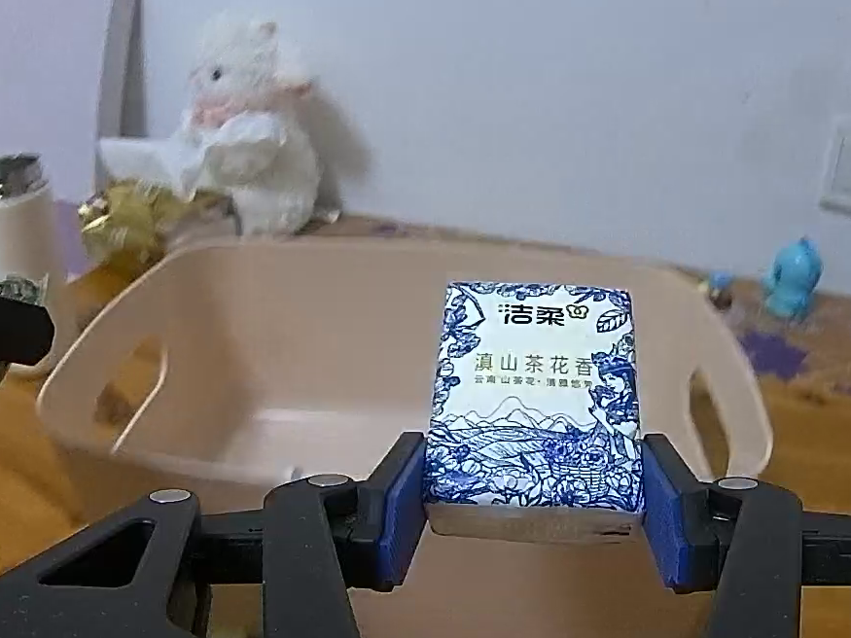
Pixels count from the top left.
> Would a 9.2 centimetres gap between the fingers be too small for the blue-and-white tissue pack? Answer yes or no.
No
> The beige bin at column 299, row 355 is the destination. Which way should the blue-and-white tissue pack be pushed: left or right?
Left
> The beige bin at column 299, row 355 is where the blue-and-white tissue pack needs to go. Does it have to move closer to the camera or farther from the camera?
Farther
